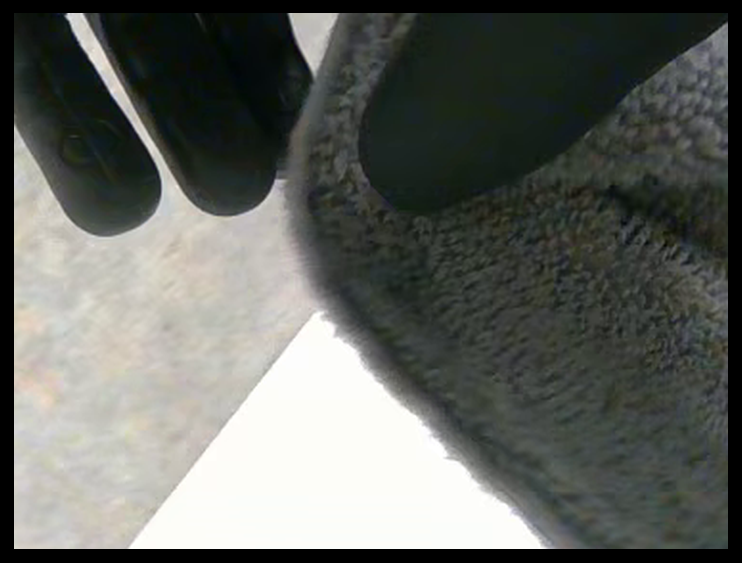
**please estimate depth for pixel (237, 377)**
The depth is 67.7 centimetres.

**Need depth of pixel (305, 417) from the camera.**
Looks like 60.1 centimetres.

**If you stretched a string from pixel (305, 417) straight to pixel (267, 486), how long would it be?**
About 6.0 centimetres apart.

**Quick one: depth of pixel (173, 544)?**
The depth is 60.4 centimetres.

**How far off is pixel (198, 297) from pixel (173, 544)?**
Roughly 20.1 centimetres in a straight line.

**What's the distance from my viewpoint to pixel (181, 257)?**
I'd say 63.8 centimetres.

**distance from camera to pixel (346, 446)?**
Depth: 54.3 centimetres.

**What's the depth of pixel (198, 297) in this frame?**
Depth: 65.0 centimetres.

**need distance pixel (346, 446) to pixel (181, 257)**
Close to 22.1 centimetres.

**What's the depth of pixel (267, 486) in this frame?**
Roughly 57.4 centimetres from the viewpoint.

